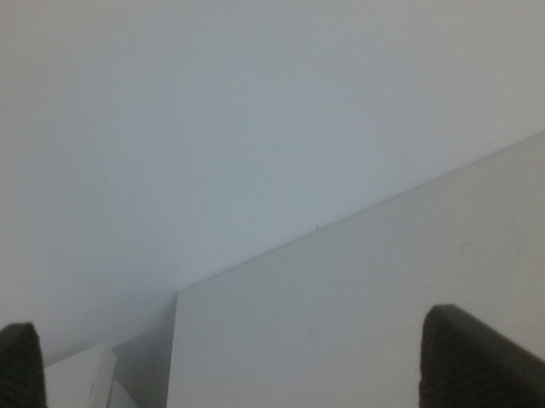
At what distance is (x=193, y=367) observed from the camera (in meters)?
0.564

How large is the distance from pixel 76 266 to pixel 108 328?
9.0 centimetres

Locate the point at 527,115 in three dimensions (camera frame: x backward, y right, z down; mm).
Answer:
(-616, 241, -85)

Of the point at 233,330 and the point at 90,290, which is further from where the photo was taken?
the point at 90,290

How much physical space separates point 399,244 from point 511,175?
12.0 centimetres

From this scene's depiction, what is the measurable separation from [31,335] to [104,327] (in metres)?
0.623

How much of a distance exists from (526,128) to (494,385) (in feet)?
1.894

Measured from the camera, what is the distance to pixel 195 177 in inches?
24.31

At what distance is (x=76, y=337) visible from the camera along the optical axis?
0.705 metres

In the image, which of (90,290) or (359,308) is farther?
(90,290)

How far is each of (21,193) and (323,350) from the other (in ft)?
1.102

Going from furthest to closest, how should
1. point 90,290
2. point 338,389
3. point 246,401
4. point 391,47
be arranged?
point 90,290
point 391,47
point 246,401
point 338,389

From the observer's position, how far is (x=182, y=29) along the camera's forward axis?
1.794 ft

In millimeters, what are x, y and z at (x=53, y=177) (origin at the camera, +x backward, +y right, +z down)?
(-605, -217, -27)

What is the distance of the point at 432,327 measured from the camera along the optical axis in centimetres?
11.5

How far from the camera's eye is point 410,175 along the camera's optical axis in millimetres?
635

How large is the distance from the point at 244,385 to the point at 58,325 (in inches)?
11.26

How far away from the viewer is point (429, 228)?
578 millimetres

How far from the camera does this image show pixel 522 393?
0.087 metres

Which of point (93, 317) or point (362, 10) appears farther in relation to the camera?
point (93, 317)

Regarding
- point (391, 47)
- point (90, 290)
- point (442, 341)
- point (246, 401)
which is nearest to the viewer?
point (442, 341)

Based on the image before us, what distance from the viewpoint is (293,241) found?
0.663 meters

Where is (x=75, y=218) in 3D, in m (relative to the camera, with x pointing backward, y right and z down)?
(-0.630, -0.203, 0.015)
